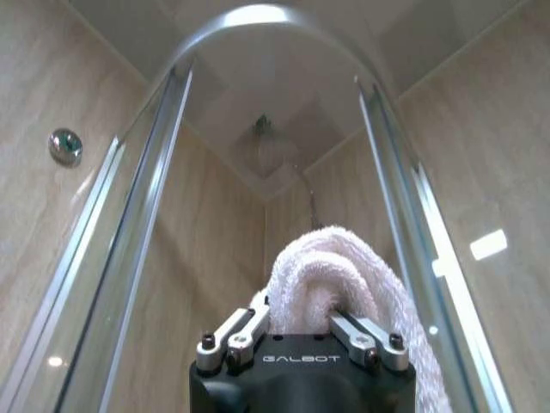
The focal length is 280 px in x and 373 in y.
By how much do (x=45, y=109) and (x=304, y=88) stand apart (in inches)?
39.30

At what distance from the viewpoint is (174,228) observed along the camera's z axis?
118.8 centimetres

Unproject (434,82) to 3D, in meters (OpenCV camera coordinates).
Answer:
(0.696, -0.424, 1.226)

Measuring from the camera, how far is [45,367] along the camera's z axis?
68.3 centimetres

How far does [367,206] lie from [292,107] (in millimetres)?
504

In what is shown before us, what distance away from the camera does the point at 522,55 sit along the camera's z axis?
97.2 centimetres

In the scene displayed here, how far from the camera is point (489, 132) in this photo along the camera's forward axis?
37.35 inches

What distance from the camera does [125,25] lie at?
1208 millimetres

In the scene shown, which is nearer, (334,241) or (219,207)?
(334,241)

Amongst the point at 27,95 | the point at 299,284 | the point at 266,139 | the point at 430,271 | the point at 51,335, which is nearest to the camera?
the point at 299,284

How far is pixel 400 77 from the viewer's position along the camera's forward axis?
1.283 metres

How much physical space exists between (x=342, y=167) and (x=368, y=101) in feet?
1.959

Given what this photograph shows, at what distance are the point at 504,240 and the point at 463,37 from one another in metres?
0.734

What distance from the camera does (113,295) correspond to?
472 mm

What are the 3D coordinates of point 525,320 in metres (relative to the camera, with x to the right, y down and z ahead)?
(0.615, 0.206, 0.685)

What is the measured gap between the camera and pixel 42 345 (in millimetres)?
694

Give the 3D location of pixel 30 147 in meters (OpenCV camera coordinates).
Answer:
(-0.782, -0.148, 0.878)

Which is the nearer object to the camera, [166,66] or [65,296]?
[65,296]

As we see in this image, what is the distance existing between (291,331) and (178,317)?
1.023 metres

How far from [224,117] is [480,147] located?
1080 mm

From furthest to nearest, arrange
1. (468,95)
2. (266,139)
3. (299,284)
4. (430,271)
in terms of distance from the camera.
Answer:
(266,139)
(468,95)
(430,271)
(299,284)

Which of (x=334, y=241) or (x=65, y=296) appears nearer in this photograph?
(x=334, y=241)

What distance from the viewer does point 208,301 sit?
3.945 ft
